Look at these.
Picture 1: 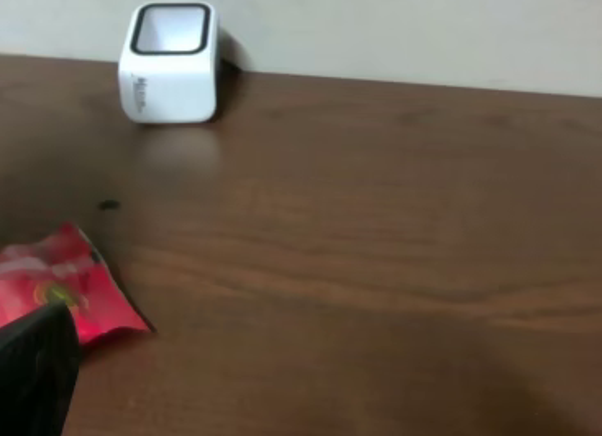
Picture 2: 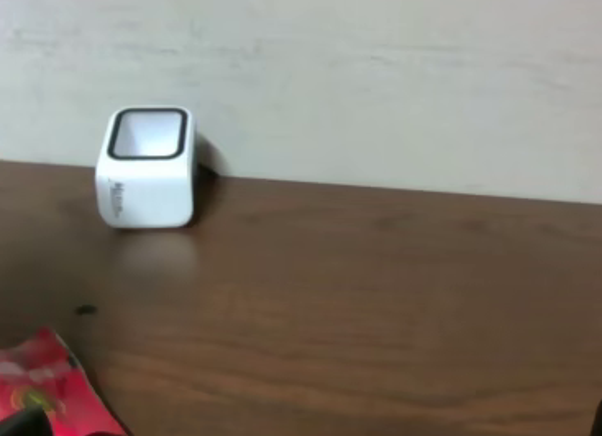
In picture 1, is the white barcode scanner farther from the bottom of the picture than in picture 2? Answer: yes
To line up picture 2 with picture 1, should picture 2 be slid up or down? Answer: up
